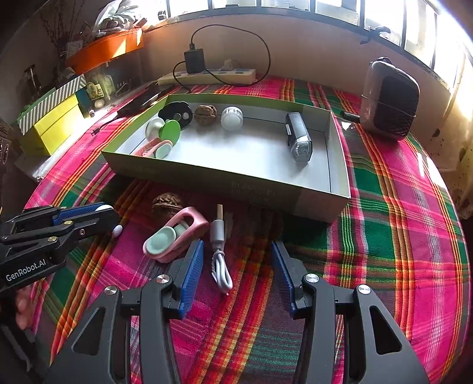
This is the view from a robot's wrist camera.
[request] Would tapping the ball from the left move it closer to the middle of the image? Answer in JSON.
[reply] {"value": "yes"}
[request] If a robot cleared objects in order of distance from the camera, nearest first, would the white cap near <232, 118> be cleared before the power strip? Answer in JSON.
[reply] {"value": "yes"}
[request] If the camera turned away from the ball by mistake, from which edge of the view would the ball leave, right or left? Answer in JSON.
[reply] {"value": "left"}
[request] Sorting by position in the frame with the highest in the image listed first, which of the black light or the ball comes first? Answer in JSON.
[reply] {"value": "the black light"}
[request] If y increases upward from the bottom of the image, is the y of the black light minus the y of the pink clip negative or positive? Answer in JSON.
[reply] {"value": "positive"}
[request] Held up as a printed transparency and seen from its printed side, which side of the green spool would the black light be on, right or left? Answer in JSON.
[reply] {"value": "right"}
